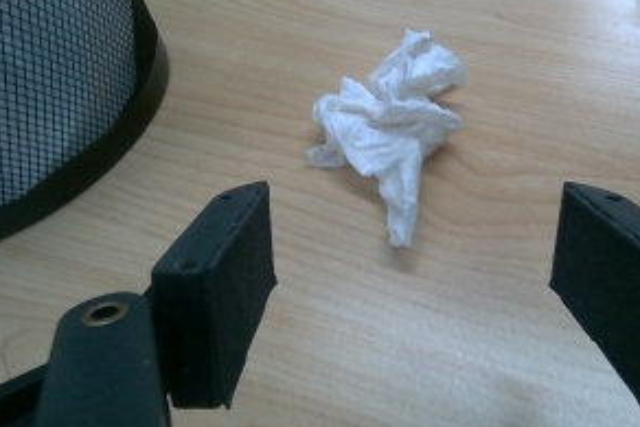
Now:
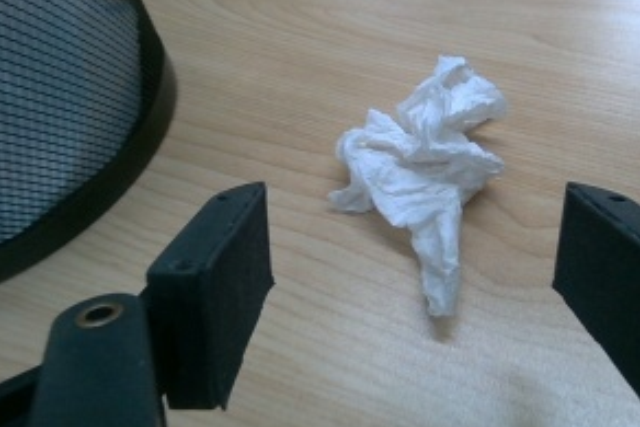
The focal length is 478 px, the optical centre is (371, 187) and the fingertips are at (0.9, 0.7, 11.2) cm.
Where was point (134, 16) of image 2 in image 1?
[129, 1]
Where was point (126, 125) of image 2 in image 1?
[121, 100]
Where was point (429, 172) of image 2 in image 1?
[397, 132]
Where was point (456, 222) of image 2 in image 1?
[416, 168]
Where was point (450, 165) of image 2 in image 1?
[415, 125]
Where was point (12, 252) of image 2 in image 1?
[19, 209]
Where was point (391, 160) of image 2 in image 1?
[361, 121]
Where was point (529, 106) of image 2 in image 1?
[488, 74]
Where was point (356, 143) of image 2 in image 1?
[330, 105]
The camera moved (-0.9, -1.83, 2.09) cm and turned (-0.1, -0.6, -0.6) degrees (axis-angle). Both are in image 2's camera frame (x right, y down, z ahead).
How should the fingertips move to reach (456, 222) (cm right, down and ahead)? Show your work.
Same point in image 1: (416, 168)
Lens distortion: small
Without the rotation = (416, 168) rotated by (0.1, 0.6, 0.6) degrees = (421, 168)
Parallax in y = 168 - 222 = -54 px
Pixels from centre = 168 - 187 = -19 px
Depth = (focal length × move down - pixels from centre × move ahead) / parallax = (478 × (-1.83) - (-19) × 2.09) / (-54) = (-874.74 - (-39.71)) / (-54) = -835.03 / (-54) = 15.5 cm
Right of the camera = (x - centre x) × depth / focal length = (456 - 371) × 15.5 / 478 = 2.8 cm
Down from the camera = (y - centre y) × depth / focal length = (222 - 187) × 15.5 / 478 = 1.1 cm
Offset = (right, down, depth) - fingertips = (2.8, 1.1, 15.5) - (0.9, 0.7, 11.2) = (1.9, 0.4, 4.3) cm
Would the fingertips close on that exact spot? no
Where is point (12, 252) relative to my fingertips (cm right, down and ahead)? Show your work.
Same point in image 1: (19, 209)
Lens distortion: small
Without the rotation = (19, 209) rotated by (0.1, 0.6, 0.6) degrees = (26, 204)
Parallax in y = 204 - 252 = -48 px
Pixels from centre = 204 - 187 = 17 px
Depth = (focal length × move down - pixels from centre × move ahead) / parallax = (478 × (-1.83) - 17 × 2.09) / (-48) = (-874.74 - 35.53) / (-48) = -910.27 / (-48) = 19.0 cm
Right of the camera ≈ -14.5 cm
Down from the camera ≈ 2.6 cm
Offset = (right, down, depth) - fingertips = (-14.5, 2.6, 19.0) - (0.9, 0.7, 11.2) = (-15.4, 1.9, 7.8) cm
Would the fingertips close on that exact spot? no
